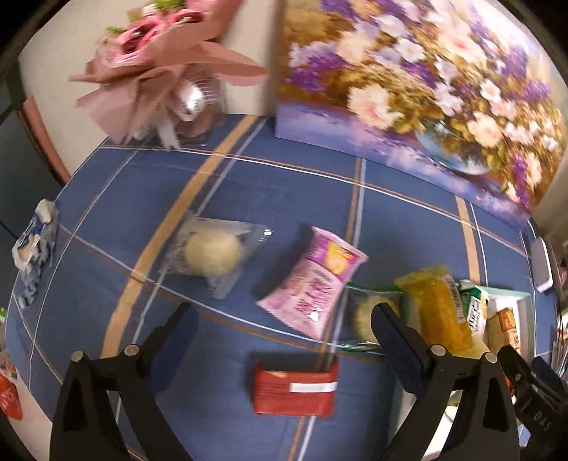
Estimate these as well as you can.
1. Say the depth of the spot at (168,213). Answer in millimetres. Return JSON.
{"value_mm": 271}
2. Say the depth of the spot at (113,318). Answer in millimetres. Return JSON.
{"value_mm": 193}
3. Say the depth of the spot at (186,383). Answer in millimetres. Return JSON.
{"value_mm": 168}
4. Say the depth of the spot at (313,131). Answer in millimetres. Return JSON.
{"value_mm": 329}
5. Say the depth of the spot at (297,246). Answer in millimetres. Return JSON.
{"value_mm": 249}
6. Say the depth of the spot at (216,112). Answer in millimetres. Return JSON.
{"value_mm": 350}
